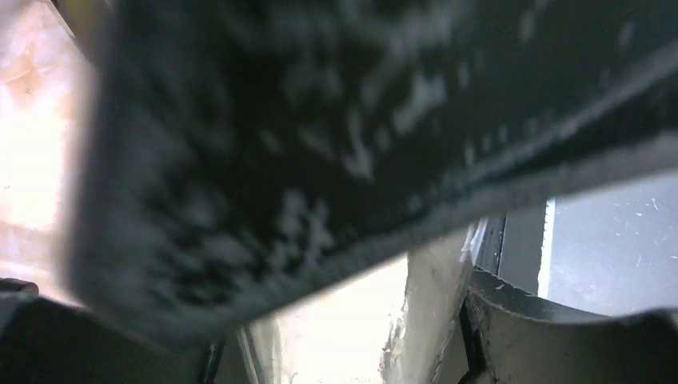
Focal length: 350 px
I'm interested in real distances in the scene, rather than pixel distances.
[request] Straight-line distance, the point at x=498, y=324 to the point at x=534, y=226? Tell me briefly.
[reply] It's about 41.5 cm.
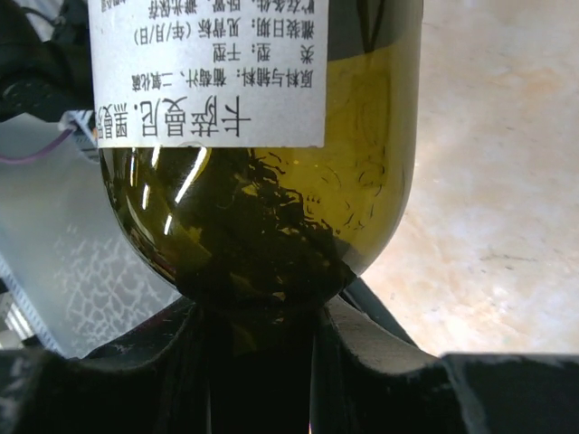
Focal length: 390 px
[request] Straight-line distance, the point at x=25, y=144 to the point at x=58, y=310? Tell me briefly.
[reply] It's about 25.4 cm.
